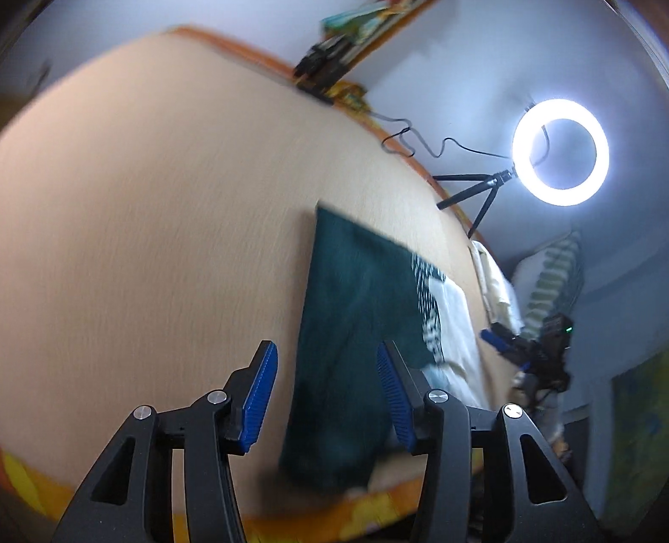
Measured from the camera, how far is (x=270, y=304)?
15.9cm

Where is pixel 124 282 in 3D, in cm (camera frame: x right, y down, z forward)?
(-10.6, 0.5, 10.1)

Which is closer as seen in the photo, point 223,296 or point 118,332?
point 118,332

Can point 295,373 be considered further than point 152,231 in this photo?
Yes

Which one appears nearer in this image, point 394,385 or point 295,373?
point 394,385

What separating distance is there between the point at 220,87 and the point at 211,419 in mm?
313

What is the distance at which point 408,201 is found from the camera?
1.291 feet

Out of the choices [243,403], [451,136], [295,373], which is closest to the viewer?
[243,403]

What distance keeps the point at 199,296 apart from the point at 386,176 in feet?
1.097

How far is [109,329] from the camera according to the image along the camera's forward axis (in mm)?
87

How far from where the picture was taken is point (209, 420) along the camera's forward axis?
6.2 cm

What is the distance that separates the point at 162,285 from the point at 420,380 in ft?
0.423

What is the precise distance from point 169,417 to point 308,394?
9.4cm

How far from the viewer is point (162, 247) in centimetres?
12.3

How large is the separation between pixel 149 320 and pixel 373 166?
1.147 feet

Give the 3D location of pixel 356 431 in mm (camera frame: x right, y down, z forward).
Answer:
(15, 104, 147)

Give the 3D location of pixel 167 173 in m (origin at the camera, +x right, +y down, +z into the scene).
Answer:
(-0.114, -0.068, 0.143)

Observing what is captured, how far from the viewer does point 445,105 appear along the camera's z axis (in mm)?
424

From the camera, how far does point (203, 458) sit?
0.047 meters

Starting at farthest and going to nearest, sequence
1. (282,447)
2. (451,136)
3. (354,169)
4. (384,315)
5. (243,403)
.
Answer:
(451,136) → (354,169) → (384,315) → (282,447) → (243,403)

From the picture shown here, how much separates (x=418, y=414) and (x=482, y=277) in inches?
20.24

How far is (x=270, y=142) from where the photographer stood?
0.762ft

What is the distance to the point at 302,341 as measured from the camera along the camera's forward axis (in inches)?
6.41
